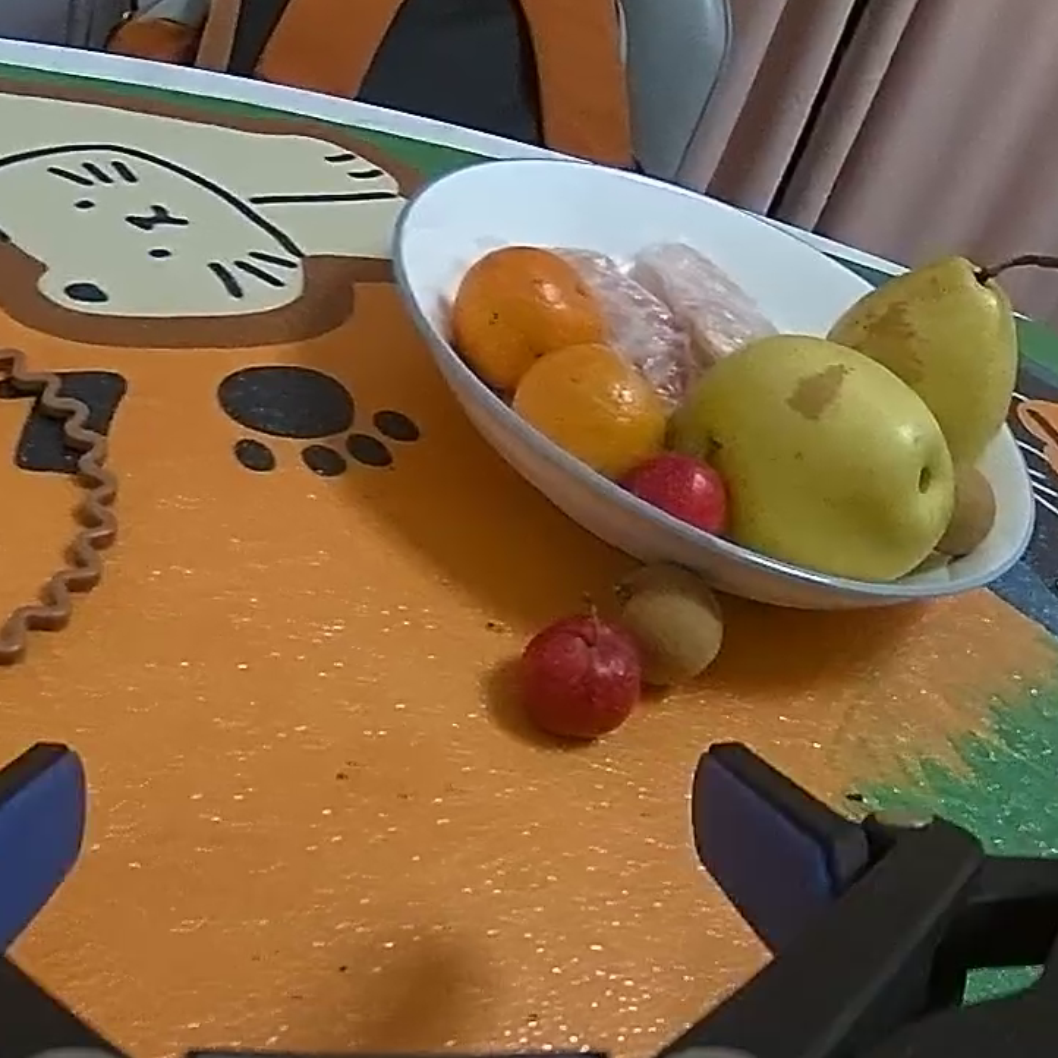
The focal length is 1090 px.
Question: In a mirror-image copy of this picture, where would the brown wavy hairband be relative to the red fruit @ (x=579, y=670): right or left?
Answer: right

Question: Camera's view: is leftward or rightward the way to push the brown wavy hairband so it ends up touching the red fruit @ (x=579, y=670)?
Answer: rightward

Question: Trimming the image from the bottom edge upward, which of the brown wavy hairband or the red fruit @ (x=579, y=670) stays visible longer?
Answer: the brown wavy hairband

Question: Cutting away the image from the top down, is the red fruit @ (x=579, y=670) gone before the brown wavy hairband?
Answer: no

